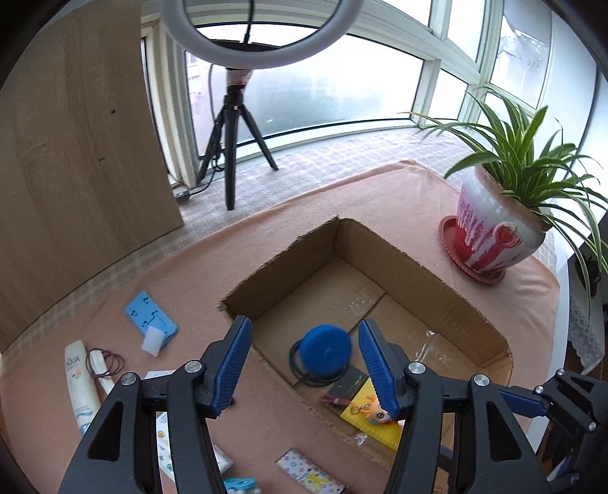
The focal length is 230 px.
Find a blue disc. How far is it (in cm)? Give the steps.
Location: (326, 348)
Endpoints: (301, 362), (350, 338)
Size in the image = √((350 − 301)² + (362 − 338)²) = 55 px
True size ≈ 4.9 cm
Depth = focal length × true size / size in the image = 230 × 4.9 / 55 = 20.5 cm
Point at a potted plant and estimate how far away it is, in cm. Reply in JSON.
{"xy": [501, 227], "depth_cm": 20.1}
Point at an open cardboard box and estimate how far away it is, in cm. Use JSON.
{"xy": [418, 274], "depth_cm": 21.5}
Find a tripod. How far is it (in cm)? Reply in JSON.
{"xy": [231, 151], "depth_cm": 30.1}
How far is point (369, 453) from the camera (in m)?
0.108
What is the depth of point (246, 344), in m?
0.105
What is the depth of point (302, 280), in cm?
25.3
